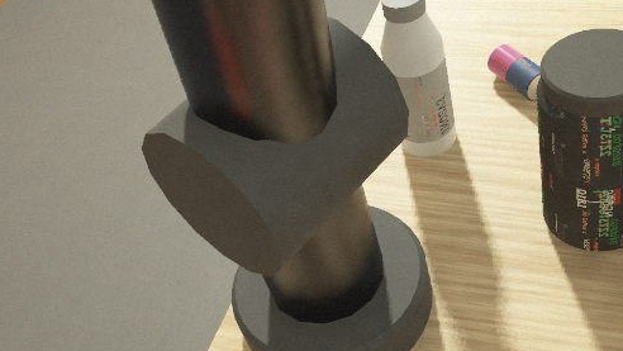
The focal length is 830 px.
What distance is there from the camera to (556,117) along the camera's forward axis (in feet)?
1.56

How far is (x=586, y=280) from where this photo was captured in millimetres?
533

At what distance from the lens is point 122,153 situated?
222.8 centimetres

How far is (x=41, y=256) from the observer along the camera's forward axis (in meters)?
2.02

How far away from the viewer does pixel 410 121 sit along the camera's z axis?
621 mm

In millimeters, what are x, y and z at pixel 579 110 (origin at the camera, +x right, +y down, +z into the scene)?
(150, -36, 463)

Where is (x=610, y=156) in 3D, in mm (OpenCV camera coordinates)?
(174, -11, 477)

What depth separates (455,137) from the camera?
649 mm

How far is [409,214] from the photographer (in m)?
0.61

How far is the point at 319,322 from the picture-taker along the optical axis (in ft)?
1.69

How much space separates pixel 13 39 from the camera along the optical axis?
278.5 centimetres

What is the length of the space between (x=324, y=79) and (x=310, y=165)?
43 mm

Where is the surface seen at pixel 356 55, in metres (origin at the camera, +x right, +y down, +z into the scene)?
(0.024, -0.063, 0.431)
